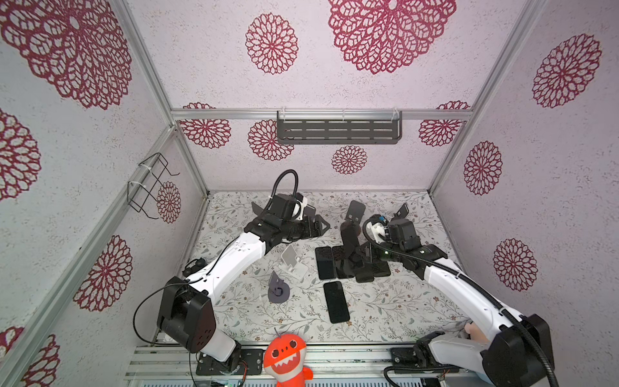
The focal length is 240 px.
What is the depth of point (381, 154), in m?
1.133
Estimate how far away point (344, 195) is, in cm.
122.7
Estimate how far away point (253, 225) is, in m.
0.596
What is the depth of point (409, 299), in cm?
88.7
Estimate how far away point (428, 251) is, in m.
0.590
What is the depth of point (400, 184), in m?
1.271
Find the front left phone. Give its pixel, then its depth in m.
(326, 266), 0.958 m
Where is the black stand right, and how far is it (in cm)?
(404, 210), 103.5 cm
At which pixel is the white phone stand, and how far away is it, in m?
(293, 264), 0.931 m
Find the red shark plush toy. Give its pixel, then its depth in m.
(285, 352), 0.697 m
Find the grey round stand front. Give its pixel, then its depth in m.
(279, 291), 0.849 m
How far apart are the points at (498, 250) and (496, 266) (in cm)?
5.9
